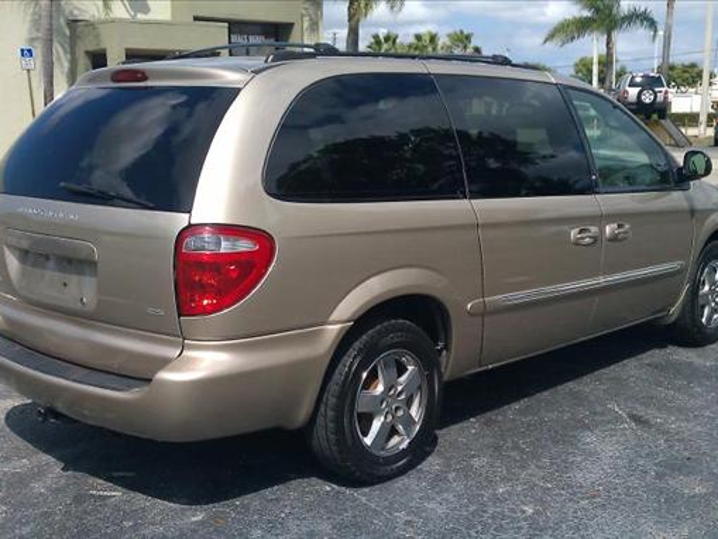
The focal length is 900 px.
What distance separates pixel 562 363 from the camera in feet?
18.6

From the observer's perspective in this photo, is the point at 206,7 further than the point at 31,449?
Yes

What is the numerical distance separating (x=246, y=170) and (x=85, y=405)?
44.1 inches

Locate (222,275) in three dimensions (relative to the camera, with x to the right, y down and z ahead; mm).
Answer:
(-502, 23, 3293)

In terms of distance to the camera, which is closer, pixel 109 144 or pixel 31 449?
pixel 109 144

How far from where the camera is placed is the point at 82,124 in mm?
3874

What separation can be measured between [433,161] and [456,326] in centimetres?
76

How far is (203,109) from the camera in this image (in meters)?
3.53

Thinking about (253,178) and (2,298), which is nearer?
(253,178)

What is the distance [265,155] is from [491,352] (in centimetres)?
160

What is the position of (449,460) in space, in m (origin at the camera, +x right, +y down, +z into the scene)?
(0.42, 0.89, 4.16)

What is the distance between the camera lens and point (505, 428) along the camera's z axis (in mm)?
4552

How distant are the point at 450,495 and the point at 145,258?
1.61 m

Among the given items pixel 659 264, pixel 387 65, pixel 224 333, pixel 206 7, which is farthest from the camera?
pixel 206 7

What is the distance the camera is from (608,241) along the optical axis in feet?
15.9

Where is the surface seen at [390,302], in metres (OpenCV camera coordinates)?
(0.13, 0.14, 3.88)

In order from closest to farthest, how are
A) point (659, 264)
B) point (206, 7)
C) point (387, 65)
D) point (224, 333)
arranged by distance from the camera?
1. point (224, 333)
2. point (387, 65)
3. point (659, 264)
4. point (206, 7)

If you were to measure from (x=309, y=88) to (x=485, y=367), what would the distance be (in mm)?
1652

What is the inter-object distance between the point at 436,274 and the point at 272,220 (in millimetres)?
901

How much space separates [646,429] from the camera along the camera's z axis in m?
4.53

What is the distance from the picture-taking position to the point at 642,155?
5327 millimetres

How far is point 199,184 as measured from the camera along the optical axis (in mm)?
3330

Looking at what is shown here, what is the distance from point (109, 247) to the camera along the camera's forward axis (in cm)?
344
